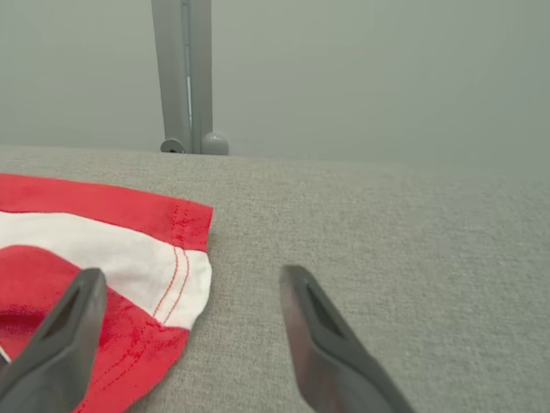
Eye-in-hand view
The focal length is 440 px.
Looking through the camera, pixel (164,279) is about 0.180 metres away.
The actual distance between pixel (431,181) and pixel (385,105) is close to 0.278 metres.
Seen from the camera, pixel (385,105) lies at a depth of 0.556 metres.
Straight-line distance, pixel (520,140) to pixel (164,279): 0.500 metres.
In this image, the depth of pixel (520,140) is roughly 0.558 metres.
